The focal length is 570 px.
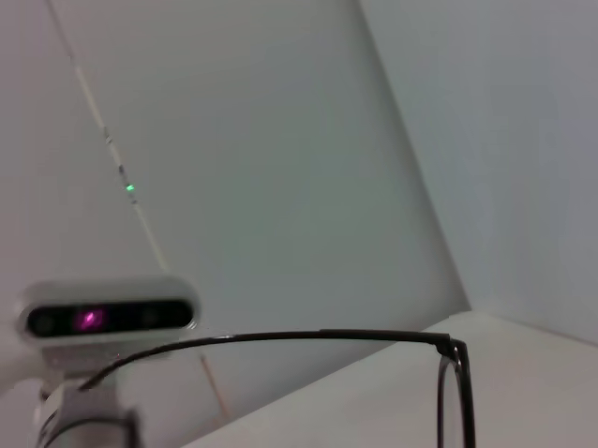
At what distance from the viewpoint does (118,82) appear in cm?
65.9

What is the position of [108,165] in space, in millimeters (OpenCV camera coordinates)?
(-220, -68, 661)

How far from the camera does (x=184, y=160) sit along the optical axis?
2.261 ft

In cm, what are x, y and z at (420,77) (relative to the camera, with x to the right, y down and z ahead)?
(15.2, -18.4, 71.4)

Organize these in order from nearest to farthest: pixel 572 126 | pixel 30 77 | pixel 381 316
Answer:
pixel 572 126 < pixel 30 77 < pixel 381 316

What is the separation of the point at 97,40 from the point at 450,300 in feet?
1.911

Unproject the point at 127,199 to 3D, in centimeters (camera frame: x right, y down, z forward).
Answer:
(-20.0, -2.9, 67.0)

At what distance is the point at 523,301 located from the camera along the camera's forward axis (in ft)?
2.290

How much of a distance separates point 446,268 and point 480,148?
0.760ft

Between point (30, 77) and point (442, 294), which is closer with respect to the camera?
point (30, 77)

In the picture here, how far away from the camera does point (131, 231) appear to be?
2.207 feet

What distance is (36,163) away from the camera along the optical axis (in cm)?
63.5

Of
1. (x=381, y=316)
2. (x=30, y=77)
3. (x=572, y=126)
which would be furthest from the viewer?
(x=381, y=316)

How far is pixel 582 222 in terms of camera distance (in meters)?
0.547

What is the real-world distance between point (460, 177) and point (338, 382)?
30.7 cm

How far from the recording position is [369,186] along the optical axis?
0.776 meters

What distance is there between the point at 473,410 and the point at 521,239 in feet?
0.674

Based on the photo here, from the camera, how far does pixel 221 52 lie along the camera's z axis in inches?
27.44

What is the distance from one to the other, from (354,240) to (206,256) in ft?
0.668

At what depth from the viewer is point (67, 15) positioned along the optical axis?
633mm

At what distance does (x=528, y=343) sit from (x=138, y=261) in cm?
47.1

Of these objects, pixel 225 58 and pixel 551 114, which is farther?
pixel 225 58

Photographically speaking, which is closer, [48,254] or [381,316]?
[48,254]
